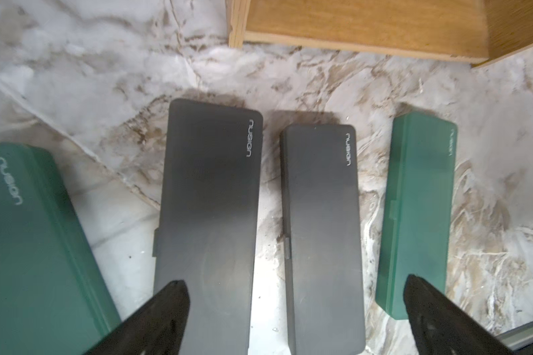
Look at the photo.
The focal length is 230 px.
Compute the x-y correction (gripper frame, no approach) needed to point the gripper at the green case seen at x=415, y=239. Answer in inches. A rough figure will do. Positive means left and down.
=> -5, 3
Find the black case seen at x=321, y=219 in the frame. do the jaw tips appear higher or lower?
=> lower
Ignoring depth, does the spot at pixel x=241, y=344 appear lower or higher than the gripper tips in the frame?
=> lower
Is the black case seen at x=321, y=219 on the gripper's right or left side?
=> right
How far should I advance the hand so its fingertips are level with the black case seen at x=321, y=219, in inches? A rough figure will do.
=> 4
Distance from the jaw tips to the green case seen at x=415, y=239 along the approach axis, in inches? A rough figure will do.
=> 4
